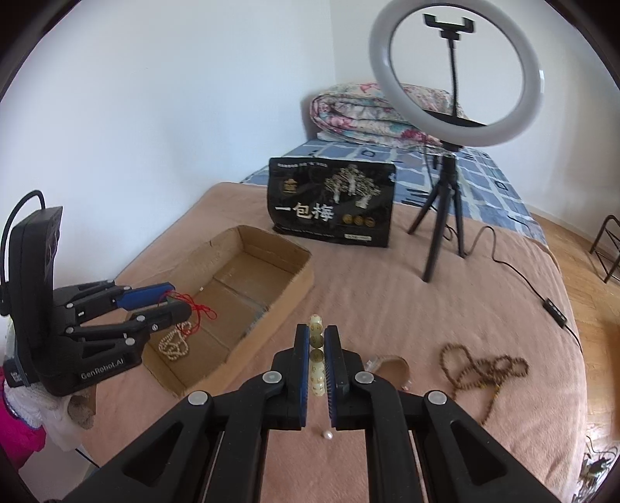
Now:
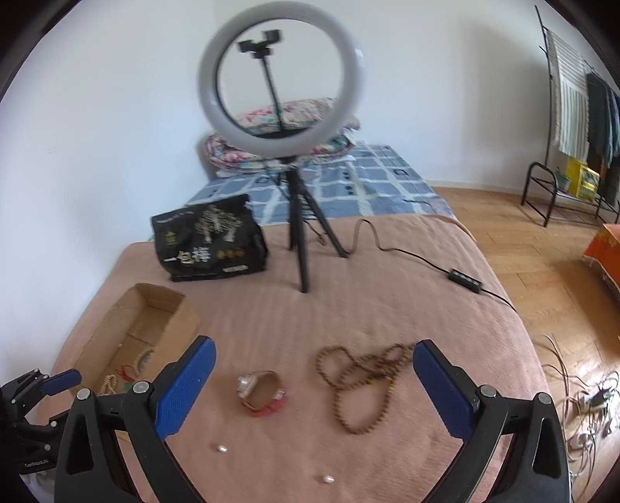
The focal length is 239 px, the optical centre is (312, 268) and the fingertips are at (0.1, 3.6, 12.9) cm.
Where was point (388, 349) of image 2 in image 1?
[498, 359]
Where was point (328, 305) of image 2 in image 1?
[449, 301]
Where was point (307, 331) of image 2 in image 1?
[431, 323]
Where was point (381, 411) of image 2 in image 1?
[486, 415]
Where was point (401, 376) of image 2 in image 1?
[504, 387]
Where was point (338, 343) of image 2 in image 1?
[458, 342]
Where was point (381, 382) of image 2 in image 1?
[489, 388]
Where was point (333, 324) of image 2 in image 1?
[454, 321]
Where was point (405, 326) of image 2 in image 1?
[510, 340]
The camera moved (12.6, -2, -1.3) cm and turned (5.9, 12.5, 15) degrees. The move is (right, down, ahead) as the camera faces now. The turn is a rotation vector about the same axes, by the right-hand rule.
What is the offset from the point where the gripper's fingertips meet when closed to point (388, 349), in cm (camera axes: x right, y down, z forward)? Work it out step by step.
Same point in image 1: (498, 359)
Lens distortion: too large to triangulate
Depth by eye ~ 28.8 cm
Right of the camera ~ 10.0 cm
Down from the camera ~ 10.7 cm
From the fingertips = (right, down, depth) - fingertips = (10.0, 10.7, 28.8) - (0.1, 3.6, 12.9) = (9.9, 7.1, 15.9) cm
Between the fingers? no
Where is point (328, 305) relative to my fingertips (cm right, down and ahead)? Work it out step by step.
Same point in image 1: (449, 301)
Lens distortion: too large to triangulate
Depth by eye ~ 37.1 cm
Right of the camera ~ 2.5 cm
Down from the camera ~ 5.9 cm
From the fingertips = (right, down, depth) - fingertips = (2.5, 5.9, 37.1) - (0.1, 3.6, 12.9) = (2.4, 2.3, 24.2) cm
Between the fingers? no
